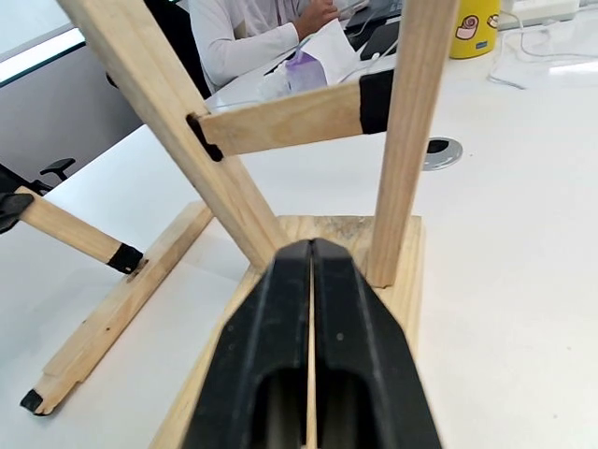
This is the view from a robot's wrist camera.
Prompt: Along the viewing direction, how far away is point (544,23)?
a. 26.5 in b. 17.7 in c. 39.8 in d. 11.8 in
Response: b

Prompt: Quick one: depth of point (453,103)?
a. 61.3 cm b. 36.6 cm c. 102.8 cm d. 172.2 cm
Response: b

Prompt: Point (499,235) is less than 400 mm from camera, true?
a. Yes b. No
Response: a

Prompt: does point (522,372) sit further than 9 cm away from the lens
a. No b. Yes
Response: b

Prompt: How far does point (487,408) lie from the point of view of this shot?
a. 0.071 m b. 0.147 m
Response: b

